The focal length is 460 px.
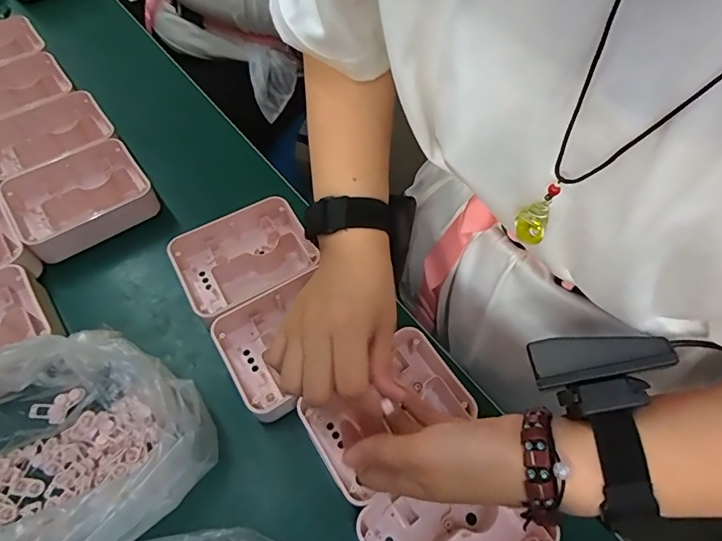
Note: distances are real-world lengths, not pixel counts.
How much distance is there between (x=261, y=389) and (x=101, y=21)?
721mm

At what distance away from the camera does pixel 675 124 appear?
16.1 cm

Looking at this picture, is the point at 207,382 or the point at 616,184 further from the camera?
the point at 207,382

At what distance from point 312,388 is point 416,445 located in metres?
0.068

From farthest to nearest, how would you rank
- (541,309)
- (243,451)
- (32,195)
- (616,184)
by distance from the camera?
(32,195) → (243,451) → (541,309) → (616,184)

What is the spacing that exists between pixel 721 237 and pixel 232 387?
39.3 cm

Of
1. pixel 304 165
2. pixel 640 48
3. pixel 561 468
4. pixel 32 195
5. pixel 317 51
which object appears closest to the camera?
pixel 640 48

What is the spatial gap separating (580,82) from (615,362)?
14.5 centimetres

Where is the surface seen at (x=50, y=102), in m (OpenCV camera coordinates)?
(-0.364, -0.199, 0.543)

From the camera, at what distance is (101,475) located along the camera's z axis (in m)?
0.374

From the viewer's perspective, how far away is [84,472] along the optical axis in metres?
0.375

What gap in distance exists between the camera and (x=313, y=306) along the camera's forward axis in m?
0.301

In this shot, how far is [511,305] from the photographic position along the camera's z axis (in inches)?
13.51

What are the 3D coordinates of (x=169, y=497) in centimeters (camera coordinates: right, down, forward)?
(-13.3, 15.8, 33.6)

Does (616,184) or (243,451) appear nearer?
(616,184)

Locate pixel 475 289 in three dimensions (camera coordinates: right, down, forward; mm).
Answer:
(91, 14, 363)

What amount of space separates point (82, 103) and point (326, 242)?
0.425 m

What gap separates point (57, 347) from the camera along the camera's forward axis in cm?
37.6

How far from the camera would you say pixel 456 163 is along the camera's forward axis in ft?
0.802

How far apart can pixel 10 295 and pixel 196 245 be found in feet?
0.568

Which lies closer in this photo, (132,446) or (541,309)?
(541,309)

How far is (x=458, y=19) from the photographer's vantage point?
0.681 ft

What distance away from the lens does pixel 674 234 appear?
17.9 centimetres
